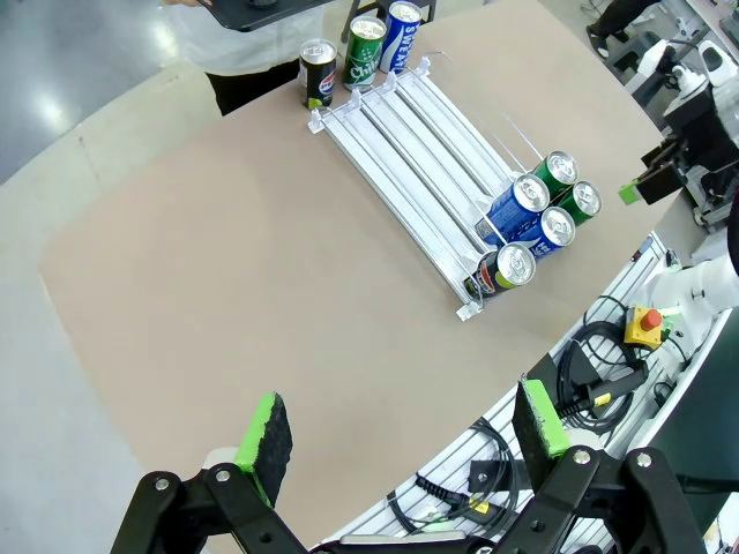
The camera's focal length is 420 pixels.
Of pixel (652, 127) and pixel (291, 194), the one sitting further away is pixel (652, 127).
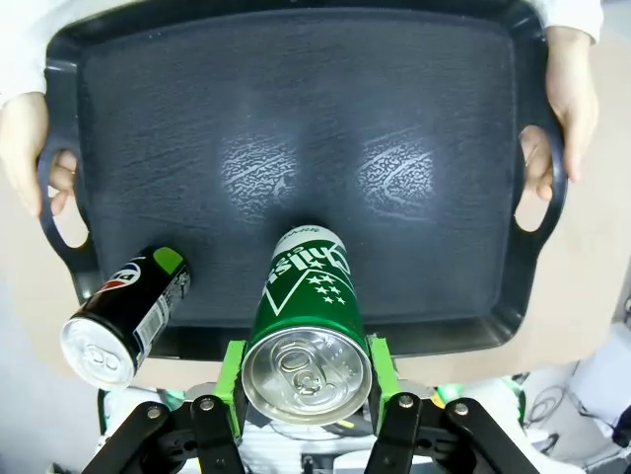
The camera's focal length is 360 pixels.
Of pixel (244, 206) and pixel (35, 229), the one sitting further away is pixel (35, 229).
